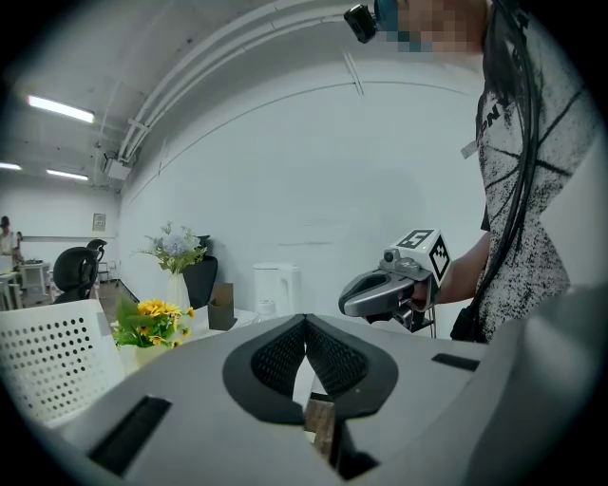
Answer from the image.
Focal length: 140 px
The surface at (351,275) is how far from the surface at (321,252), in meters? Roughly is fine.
0.19
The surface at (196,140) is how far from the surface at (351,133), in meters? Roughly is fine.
1.54
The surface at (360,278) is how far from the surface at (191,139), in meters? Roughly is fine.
2.03
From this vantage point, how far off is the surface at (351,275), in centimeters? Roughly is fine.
68
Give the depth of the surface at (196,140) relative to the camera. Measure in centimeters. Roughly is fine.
109
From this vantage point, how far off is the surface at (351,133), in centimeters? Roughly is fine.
66
